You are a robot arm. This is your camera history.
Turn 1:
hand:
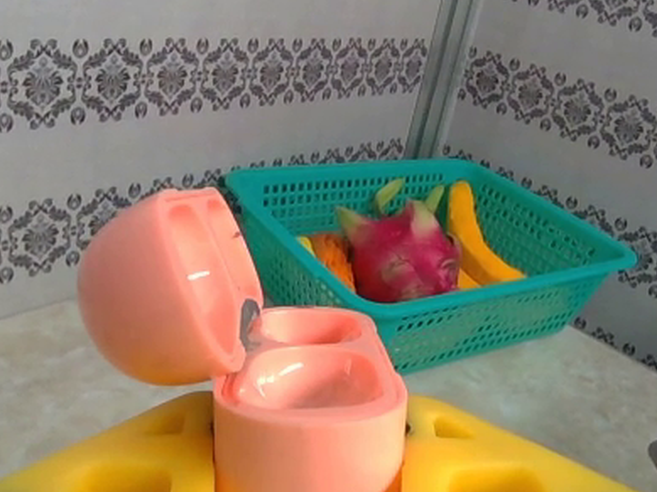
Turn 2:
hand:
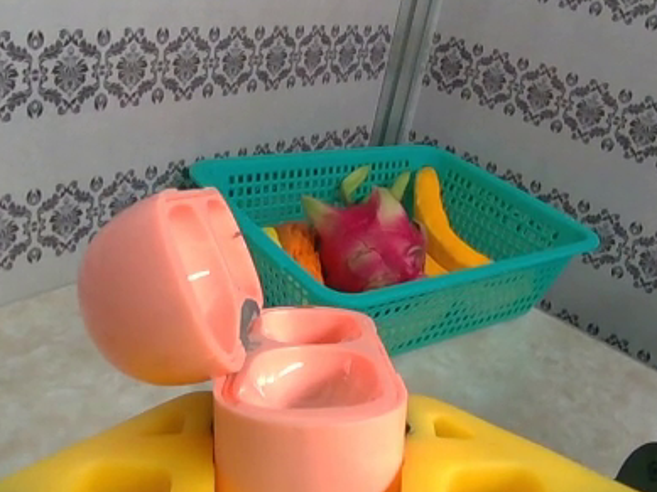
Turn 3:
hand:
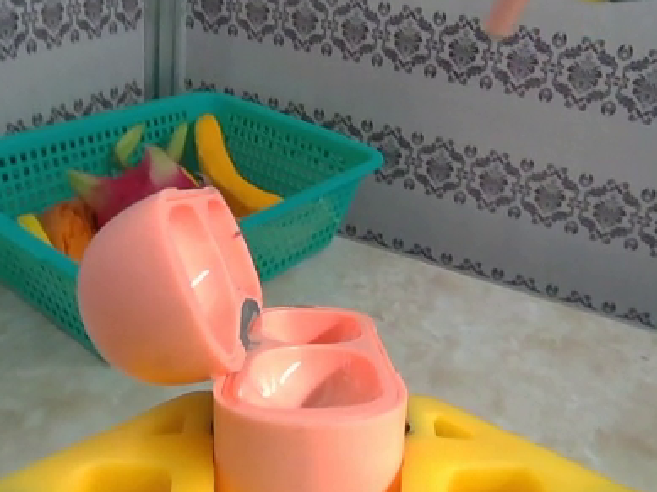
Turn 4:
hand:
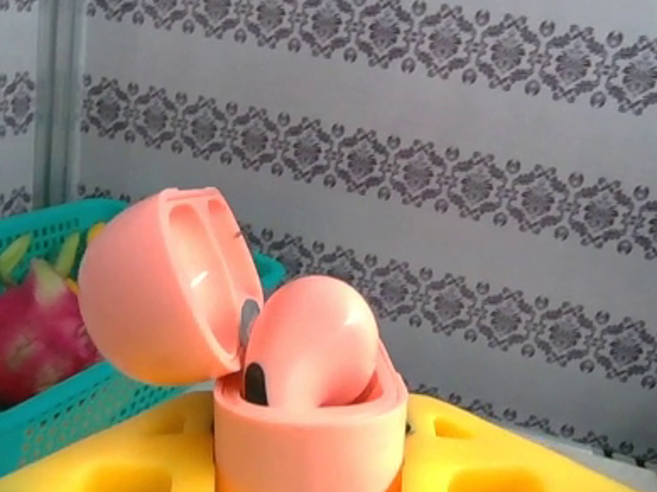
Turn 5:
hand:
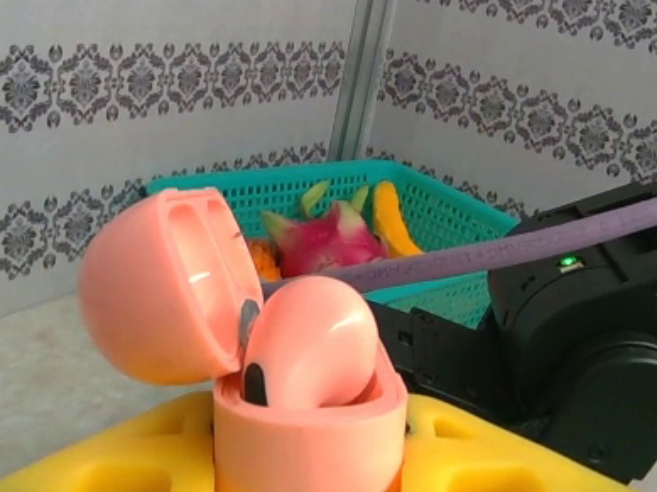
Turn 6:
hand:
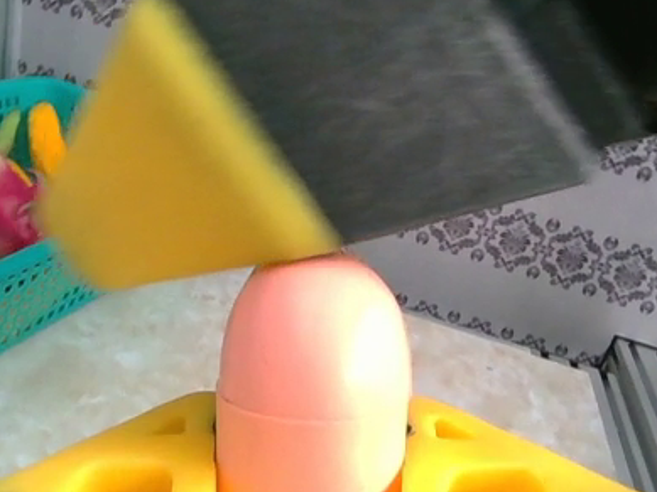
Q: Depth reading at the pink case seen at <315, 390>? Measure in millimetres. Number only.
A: 67
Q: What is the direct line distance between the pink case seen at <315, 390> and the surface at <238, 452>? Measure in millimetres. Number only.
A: 11
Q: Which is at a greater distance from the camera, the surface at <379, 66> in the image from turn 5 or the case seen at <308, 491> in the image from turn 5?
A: surface at <379, 66> in the image from turn 5
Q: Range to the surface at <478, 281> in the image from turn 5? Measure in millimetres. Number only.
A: 627
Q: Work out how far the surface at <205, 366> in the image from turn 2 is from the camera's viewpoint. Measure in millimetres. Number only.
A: 76
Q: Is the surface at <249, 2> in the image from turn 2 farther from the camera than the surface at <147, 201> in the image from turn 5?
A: yes
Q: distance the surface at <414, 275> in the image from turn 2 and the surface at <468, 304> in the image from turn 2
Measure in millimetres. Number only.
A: 55
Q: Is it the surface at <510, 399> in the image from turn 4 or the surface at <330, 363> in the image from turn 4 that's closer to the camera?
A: surface at <330, 363> in the image from turn 4
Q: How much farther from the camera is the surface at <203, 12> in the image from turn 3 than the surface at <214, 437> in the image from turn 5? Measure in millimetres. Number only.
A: 689
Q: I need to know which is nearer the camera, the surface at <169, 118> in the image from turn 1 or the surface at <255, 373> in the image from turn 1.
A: surface at <255, 373> in the image from turn 1
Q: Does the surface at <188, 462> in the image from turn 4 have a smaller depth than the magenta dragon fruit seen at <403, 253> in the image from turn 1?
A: yes
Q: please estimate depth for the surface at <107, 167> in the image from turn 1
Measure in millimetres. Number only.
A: 567
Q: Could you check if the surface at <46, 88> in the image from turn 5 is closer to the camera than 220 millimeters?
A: no
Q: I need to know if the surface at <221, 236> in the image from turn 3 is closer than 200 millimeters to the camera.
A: yes
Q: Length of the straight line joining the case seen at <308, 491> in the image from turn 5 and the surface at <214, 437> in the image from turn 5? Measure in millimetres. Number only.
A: 13
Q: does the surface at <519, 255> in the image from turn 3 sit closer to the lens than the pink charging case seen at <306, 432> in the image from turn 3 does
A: no
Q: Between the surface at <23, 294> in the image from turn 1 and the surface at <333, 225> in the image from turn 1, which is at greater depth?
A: surface at <333, 225> in the image from turn 1
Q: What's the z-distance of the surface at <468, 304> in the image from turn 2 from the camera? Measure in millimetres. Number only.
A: 612
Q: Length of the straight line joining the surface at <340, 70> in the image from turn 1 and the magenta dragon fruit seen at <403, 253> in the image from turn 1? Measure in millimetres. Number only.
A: 239
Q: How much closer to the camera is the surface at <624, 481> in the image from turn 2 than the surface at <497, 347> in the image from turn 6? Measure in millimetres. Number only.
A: 398
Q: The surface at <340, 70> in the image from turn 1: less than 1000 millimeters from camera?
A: yes
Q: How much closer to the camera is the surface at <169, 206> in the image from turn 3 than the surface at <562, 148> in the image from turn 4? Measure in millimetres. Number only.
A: 561
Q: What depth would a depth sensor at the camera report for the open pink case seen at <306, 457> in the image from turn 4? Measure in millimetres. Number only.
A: 64
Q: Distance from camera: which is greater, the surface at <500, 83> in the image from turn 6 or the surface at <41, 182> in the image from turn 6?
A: surface at <41, 182> in the image from turn 6
